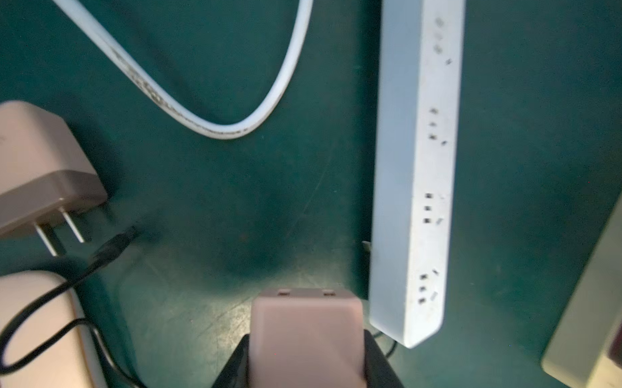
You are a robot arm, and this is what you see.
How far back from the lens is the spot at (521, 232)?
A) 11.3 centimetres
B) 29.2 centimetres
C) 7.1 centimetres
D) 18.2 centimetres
D)
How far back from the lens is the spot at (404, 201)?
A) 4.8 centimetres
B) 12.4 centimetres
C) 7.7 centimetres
B)
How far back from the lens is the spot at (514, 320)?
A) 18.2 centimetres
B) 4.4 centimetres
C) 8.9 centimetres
A)
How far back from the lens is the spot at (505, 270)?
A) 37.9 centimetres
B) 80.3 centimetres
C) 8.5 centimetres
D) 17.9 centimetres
D)
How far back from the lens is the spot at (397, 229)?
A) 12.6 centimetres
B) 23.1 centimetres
A)
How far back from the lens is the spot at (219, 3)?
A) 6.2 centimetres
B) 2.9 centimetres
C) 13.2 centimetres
C)
